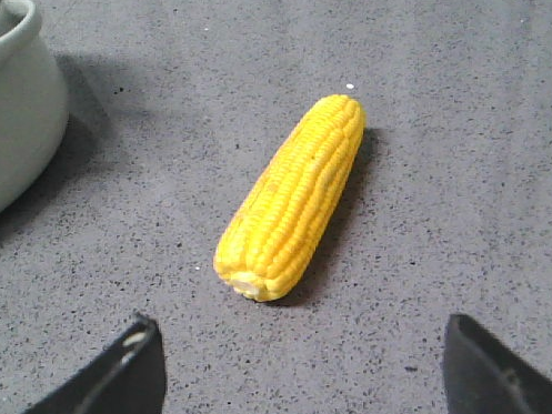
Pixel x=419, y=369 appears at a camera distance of 27.3 cm.
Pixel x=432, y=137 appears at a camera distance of 38.7 cm.
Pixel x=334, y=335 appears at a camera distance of 29.3 cm.
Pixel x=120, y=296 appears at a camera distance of 33.7 cm.
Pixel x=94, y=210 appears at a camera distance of 39.3 cm.
